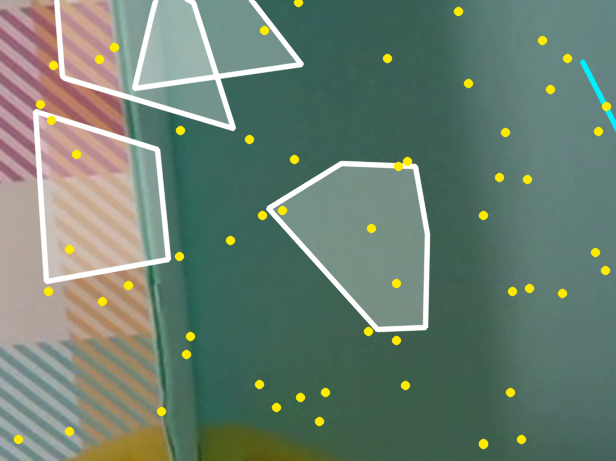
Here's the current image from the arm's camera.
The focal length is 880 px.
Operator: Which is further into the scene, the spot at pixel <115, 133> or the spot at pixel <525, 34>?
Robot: Of the spot at pixel <115, 133> and the spot at pixel <525, 34>, the camera is farther from the spot at pixel <115, 133>.
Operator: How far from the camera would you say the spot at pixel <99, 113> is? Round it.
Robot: The spot at pixel <99, 113> has a depth from the camera of 44 centimetres.
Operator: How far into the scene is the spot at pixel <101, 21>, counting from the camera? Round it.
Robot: Looking through the camera, the spot at pixel <101, 21> is about 42 centimetres away.
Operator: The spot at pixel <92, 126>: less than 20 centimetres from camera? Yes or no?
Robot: No
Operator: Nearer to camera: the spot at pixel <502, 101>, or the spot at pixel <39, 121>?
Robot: Of the two, the spot at pixel <502, 101> and the spot at pixel <39, 121>, the one nearest the camera is the spot at pixel <502, 101>.
